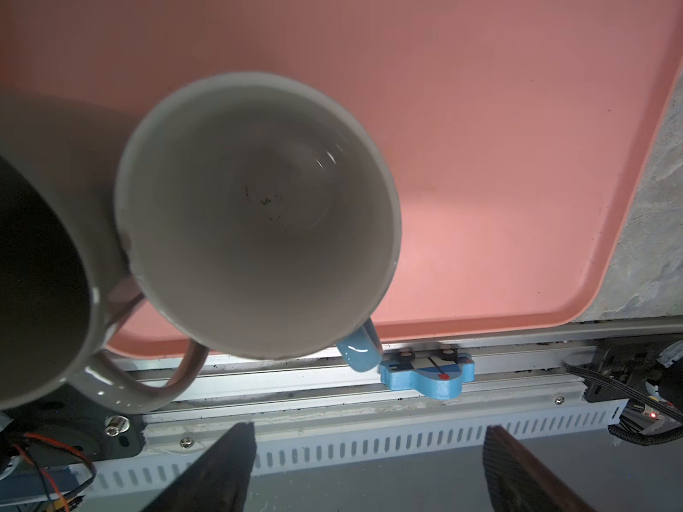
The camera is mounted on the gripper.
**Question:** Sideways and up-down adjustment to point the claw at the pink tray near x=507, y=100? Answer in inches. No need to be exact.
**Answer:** Right by 3in and up by 4in.

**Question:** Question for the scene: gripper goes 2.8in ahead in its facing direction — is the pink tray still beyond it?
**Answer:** Yes.

